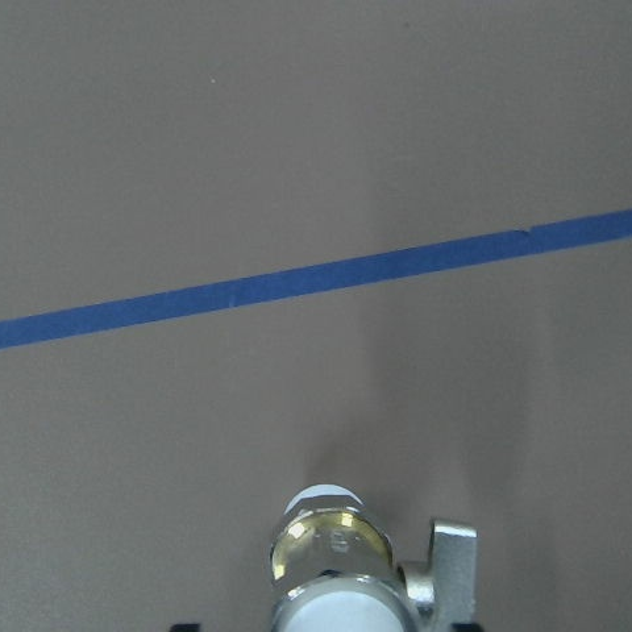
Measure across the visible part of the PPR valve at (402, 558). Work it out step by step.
True size ~ 6.1 cm
Edge pixels: (270, 558), (474, 558)
Size in pixels = 474 - 270 = 204 px
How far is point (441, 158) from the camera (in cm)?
22.2
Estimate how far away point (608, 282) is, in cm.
22.6
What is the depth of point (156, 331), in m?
0.23
